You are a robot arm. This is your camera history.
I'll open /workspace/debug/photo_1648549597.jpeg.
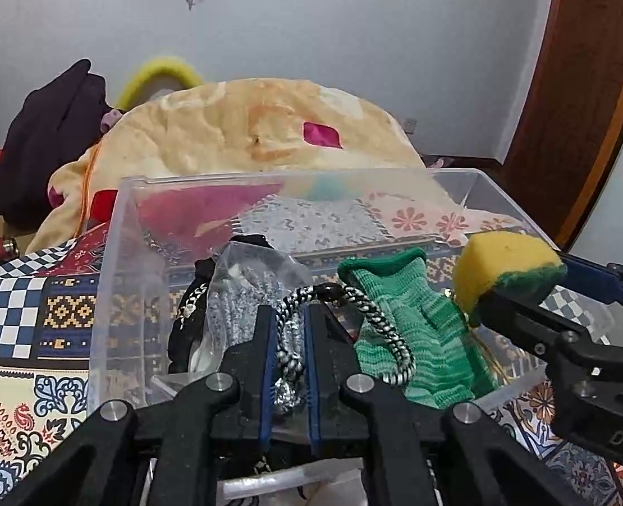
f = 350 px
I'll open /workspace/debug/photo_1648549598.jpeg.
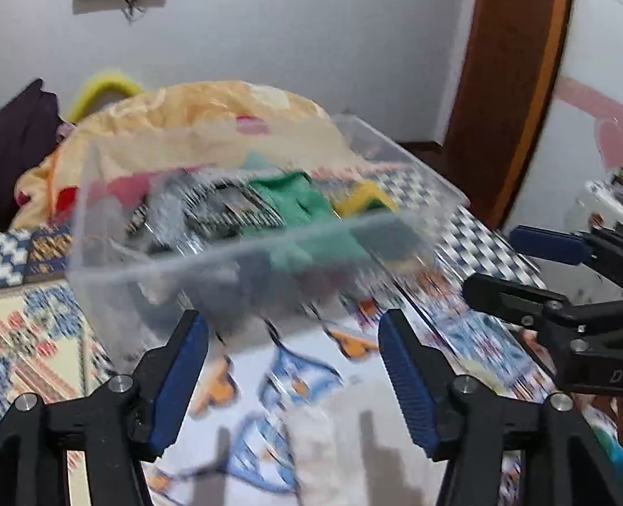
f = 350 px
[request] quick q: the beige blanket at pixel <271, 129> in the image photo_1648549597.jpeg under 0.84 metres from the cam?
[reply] yes
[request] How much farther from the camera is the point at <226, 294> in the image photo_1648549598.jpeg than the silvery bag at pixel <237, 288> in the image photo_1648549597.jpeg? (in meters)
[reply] 0.025
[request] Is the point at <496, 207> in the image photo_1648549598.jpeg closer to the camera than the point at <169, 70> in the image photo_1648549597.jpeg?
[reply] no
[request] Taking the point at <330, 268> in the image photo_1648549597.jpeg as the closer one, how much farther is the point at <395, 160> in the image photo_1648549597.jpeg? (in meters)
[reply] 0.489
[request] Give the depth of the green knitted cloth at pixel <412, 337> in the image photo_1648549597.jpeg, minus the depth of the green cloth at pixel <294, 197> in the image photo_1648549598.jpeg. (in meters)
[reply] -0.094
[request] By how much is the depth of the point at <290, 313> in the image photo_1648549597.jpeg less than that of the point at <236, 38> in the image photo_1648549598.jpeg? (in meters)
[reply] 1.211
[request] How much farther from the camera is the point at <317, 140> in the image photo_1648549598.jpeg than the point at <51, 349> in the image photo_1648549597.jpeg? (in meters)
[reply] 0.170
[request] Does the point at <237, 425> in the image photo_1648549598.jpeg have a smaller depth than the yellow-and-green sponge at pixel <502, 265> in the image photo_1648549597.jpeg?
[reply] no
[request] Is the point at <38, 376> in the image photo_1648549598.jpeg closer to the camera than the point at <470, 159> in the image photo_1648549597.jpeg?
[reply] yes
